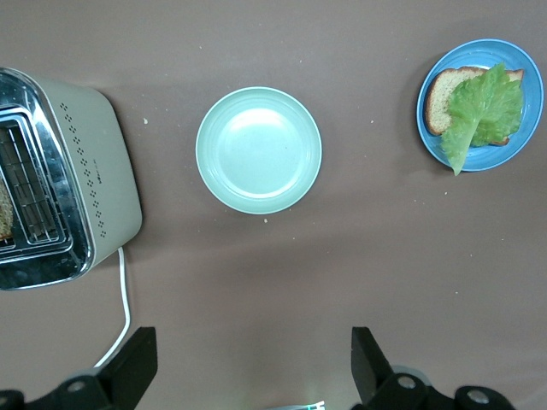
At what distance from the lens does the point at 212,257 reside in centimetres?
58.4

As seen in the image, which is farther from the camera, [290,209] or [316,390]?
[316,390]

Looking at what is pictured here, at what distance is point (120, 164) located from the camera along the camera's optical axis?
1.612ft

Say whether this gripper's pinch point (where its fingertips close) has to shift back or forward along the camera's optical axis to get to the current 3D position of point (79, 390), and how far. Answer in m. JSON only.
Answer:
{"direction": "back", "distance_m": 0.064}

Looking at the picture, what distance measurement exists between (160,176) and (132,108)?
0.114 meters

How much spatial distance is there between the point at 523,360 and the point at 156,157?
2.579 ft

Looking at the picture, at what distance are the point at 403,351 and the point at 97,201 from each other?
0.594 metres

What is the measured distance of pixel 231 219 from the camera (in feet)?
1.866

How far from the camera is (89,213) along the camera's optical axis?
39.3 cm

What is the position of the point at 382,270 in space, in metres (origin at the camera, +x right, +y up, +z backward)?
(0.191, -0.111, -0.596)

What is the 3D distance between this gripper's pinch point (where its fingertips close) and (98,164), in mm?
364

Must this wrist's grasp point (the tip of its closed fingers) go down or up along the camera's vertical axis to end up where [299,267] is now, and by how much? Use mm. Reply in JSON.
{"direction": "down", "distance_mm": 43}

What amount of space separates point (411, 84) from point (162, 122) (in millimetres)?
403

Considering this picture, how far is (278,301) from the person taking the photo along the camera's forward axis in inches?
23.86

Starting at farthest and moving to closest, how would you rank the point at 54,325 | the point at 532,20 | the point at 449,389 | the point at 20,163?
the point at 449,389 > the point at 54,325 > the point at 532,20 > the point at 20,163

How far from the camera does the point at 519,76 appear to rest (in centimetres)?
50.4

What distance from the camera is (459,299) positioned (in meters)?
0.611

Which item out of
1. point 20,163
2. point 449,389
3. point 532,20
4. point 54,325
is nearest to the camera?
point 20,163

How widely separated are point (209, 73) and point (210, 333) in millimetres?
457

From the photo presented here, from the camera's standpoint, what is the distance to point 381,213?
57.1 cm

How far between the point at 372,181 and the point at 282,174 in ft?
0.501

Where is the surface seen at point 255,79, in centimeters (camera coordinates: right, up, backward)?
(-3.3, 20.2, -51.8)

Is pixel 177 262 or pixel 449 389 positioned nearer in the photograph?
pixel 177 262

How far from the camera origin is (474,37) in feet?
1.678

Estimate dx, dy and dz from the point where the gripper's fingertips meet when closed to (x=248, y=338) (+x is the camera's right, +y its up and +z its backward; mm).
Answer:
(-43, -183, -458)

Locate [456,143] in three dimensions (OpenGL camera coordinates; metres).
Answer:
(0.268, 0.097, -0.489)

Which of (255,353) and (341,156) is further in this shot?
(255,353)
